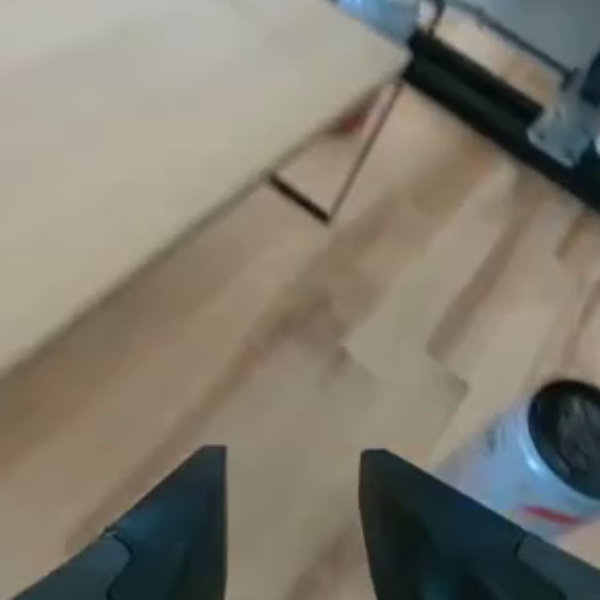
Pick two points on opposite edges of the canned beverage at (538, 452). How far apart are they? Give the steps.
Physical span ≈ 5.1 cm
Edges: (509, 412), (588, 522)
Span in the image = √((588 - 509)² + (522 - 412)²) = 135 px
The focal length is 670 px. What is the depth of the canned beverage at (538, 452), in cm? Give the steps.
Depth = focal length · physical span / span in the image = 670 · 5.1 / 135 = 25.3 cm
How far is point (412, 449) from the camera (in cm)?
43.0
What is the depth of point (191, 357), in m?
0.42
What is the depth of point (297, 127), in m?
0.34
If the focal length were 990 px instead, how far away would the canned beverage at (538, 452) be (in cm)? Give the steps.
Depth = focal length · physical span / span in the image = 990 · 5.1 / 135 = 37.4 cm
